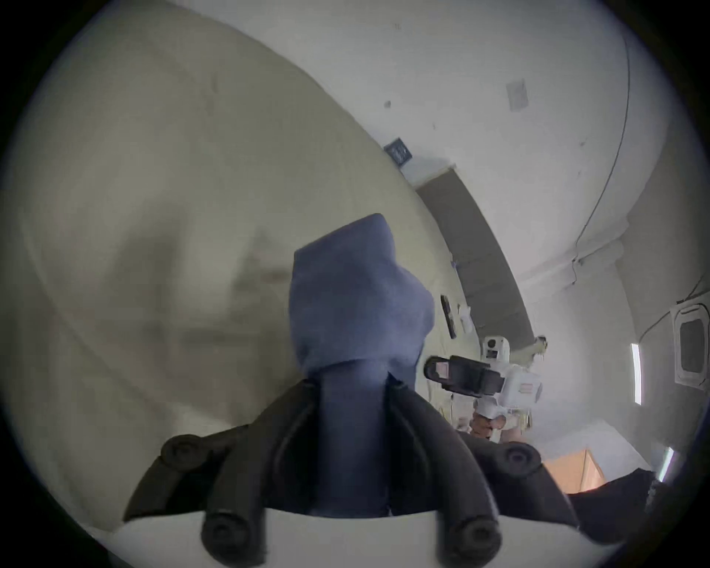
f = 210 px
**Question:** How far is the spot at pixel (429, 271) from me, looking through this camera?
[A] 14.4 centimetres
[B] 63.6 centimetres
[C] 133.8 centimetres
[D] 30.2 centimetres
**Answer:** B

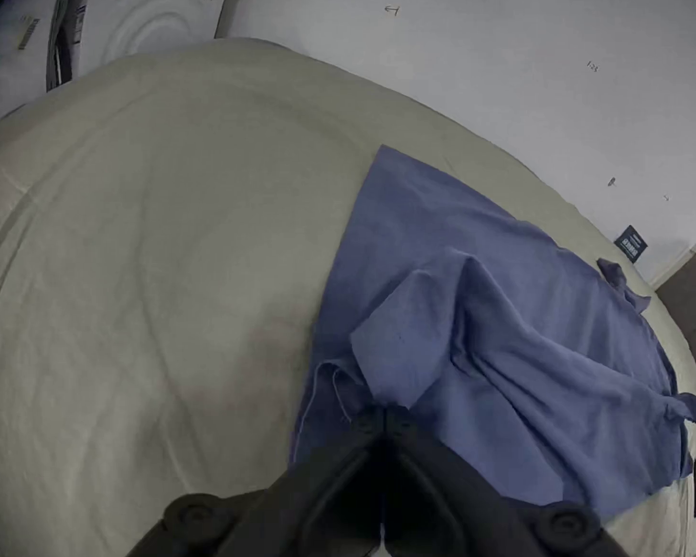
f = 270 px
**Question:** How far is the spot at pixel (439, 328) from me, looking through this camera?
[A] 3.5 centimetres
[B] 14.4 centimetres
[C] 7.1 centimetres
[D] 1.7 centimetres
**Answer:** B

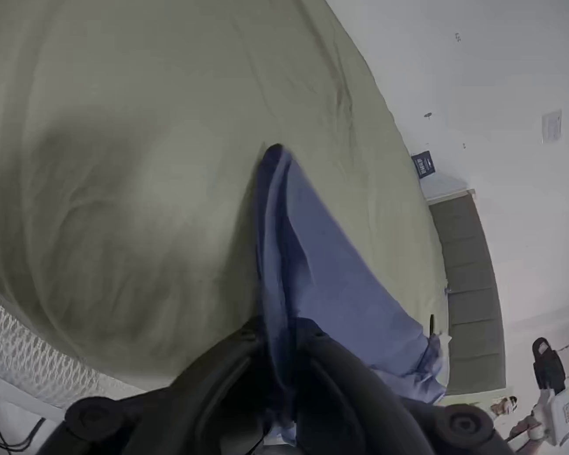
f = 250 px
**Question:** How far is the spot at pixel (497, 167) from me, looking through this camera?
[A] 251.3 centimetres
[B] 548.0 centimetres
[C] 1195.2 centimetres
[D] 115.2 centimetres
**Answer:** D

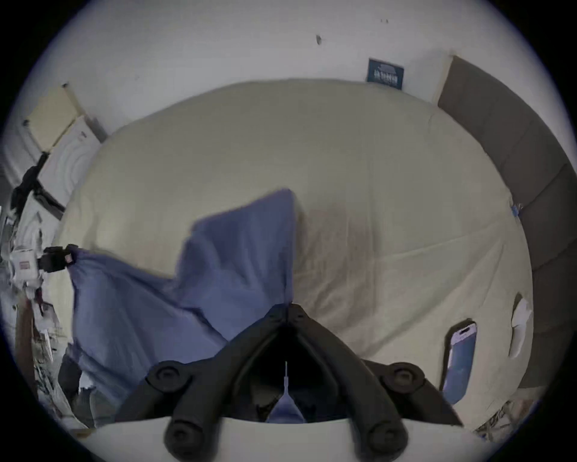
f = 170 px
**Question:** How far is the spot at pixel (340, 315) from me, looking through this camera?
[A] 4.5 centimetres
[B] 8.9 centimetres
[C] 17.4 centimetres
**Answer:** C

